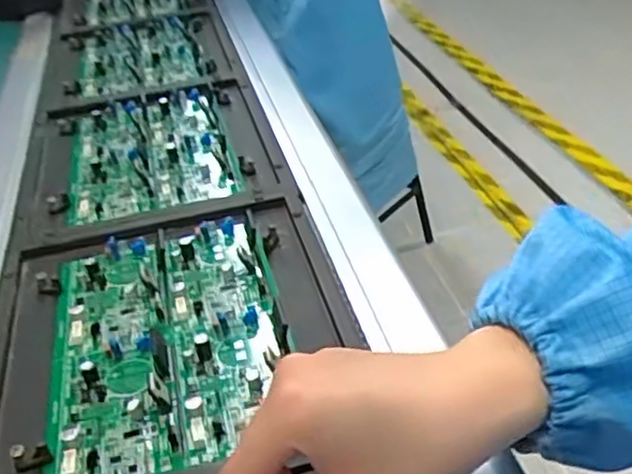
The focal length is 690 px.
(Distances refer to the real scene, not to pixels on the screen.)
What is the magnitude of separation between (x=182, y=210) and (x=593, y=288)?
0.36m

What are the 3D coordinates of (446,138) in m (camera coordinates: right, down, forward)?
(0.416, -0.312, 2.197)

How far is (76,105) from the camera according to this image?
76.4cm

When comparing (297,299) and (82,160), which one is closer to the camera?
(297,299)

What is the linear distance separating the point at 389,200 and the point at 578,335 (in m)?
1.30

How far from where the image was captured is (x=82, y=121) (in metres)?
0.72

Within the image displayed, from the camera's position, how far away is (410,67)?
7.756 feet

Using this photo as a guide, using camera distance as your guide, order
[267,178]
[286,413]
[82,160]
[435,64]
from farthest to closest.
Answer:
[435,64] > [82,160] > [267,178] > [286,413]

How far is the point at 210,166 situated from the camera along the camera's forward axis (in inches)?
25.46

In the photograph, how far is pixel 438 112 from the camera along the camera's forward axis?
7.564 feet

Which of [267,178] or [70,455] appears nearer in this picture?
[70,455]

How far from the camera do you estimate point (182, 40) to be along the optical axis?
904mm

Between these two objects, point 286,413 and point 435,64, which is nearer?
point 286,413

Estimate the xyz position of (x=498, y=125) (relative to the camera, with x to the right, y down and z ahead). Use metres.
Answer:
(0.628, -0.384, 2.379)

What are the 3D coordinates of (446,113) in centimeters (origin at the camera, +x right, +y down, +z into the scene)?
(43.5, -41.2, 231.1)

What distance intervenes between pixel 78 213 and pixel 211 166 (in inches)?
4.92

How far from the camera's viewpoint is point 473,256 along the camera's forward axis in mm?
1678

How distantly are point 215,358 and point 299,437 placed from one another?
0.17 metres

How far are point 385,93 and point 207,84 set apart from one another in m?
0.62

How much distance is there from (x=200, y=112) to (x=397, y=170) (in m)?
0.89

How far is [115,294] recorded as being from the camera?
0.50m

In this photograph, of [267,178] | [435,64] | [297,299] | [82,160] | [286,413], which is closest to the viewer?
[286,413]

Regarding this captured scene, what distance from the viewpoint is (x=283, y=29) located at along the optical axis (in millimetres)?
1150
